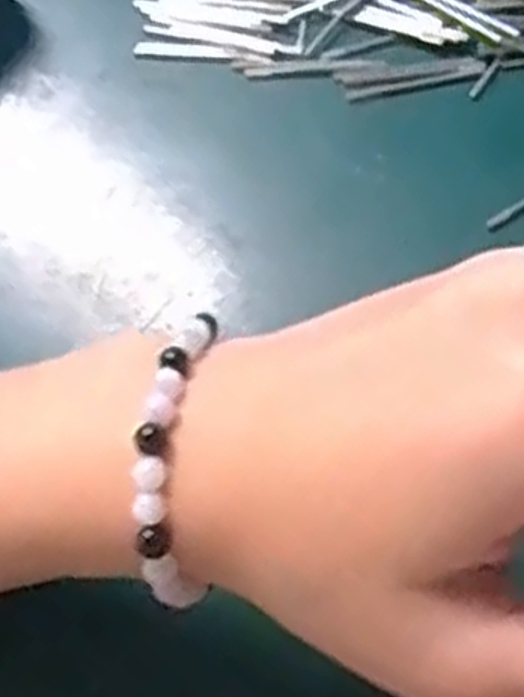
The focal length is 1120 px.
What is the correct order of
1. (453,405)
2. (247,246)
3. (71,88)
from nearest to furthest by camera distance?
1. (453,405)
2. (247,246)
3. (71,88)

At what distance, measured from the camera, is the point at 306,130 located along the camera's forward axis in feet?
1.04

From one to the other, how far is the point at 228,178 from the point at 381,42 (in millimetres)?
64

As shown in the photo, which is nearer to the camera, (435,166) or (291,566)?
(291,566)

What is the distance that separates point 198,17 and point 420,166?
0.283 feet

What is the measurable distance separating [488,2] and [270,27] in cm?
6.6

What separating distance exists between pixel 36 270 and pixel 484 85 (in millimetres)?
138

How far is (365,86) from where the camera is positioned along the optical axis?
0.32 meters

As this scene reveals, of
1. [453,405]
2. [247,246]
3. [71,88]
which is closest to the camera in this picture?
[453,405]

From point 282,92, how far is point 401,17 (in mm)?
44

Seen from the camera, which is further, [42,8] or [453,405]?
[42,8]

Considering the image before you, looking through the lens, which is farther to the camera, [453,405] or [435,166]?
[435,166]

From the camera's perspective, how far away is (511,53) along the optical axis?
1.059 ft

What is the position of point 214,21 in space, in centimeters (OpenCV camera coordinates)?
(-1.4, -9.9, 33.6)

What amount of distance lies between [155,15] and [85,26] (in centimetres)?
2.2

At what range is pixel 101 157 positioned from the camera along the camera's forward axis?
0.32 metres

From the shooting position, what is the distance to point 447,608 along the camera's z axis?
0.568ft

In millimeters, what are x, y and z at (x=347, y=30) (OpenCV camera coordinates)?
(25, -95, 330)

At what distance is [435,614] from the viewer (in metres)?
0.17

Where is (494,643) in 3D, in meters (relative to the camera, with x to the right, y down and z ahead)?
(0.035, 0.045, 0.171)

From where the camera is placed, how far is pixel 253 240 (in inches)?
11.91

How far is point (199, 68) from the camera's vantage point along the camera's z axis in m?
0.33

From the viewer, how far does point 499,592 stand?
175 mm
